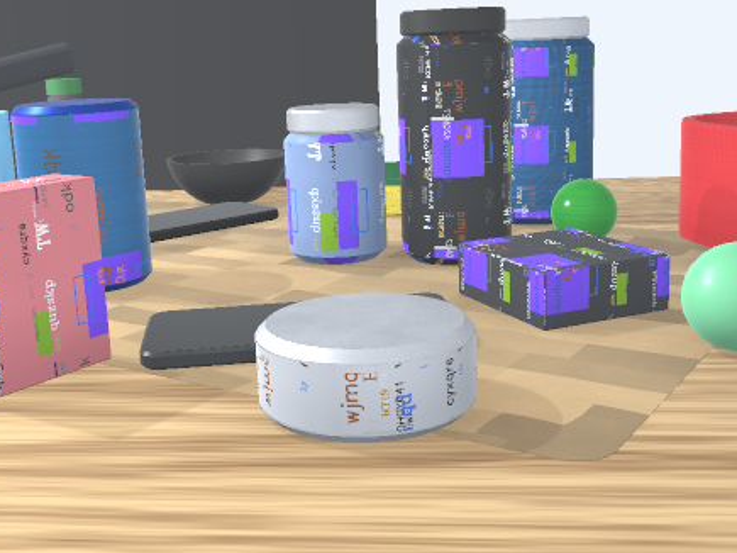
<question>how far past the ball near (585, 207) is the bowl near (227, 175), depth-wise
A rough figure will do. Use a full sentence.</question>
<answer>Along the depth axis, the bowl near (227, 175) lies beyond the ball near (585, 207) by 20 cm.</answer>
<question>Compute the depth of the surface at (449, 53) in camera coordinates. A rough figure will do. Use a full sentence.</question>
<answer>The depth of the surface at (449, 53) is 58 cm.</answer>
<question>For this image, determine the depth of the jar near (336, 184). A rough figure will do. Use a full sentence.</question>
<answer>The estimated depth of the jar near (336, 184) from the camera is 61 cm.</answer>
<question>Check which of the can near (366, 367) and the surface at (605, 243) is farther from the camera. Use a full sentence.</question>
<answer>In terms of distance to the camera, between the can near (366, 367) and the surface at (605, 243) the larger belongs to the surface at (605, 243).</answer>
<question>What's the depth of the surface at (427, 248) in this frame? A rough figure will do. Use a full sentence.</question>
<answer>Relative to the camera, the surface at (427, 248) sits at a depth of 61 cm.</answer>
